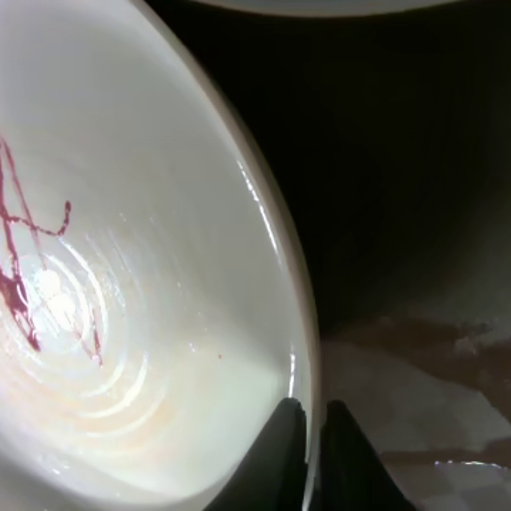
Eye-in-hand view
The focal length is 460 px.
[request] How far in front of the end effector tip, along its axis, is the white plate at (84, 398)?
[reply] 3.7 cm.
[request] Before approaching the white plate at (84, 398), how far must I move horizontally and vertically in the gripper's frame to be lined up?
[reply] Left: 6.9 cm / down: 2.8 cm.
